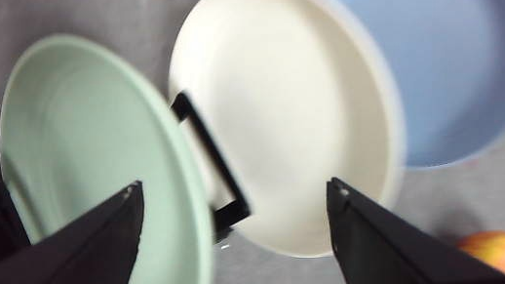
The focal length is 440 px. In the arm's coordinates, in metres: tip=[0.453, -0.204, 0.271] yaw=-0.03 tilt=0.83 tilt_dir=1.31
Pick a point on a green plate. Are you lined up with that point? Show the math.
Green plate: at (87, 128)
Where the gripper would land, going straight down: (190, 244)
Offset right in the picture ≈ -0.062 m
Offset up in the picture ≈ 0.077 m
Picture right, in the arm's axes = (cos(yaw), sin(yaw)) = (cos(-0.03), sin(-0.03)) = (1.000, -0.030)
Picture up, in the arm's axes = (-sin(yaw), cos(yaw)) = (0.030, 1.000)
Move = offset right × picture right + offset up × picture up = -0.062 × (1.000, -0.030) + 0.077 × (0.030, 1.000) = (-0.060, 0.079) m
Goal = tip + move = (0.453, -0.204) + (-0.060, 0.079) = (0.393, -0.125) m
Length of the move = √((-0.060)² + 0.079²) = 0.099 m
Lined up (within 0.02 m)? 0.099 ≥ 0.02, so no
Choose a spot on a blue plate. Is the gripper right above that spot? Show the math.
Blue plate: at (450, 23)
Where the gripper would land, going straight down: (190, 244)
Offset right in the picture ≈ 0.212 m
Offset up in the picture ≈ 0.183 m
Picture right, in the arm's axes = (cos(yaw), sin(yaw)) = (cos(-0.03), sin(-0.03)) = (1.000, -0.030)
Picture up, in the arm's axes = (-sin(yaw), cos(yaw)) = (0.030, 1.000)
Move = offset right × picture right + offset up × picture up = 0.212 × (1.000, -0.030) + 0.183 × (0.030, 1.000) = (0.217, 0.177) m
Goal = tip + move = (0.453, -0.204) + (0.217, 0.177) = (0.670, -0.027) m
Length of the move = √(0.217² + 0.177²) = 0.280 m
Lined up (within 0.02 m)? 0.280 ≥ 0.02, so no
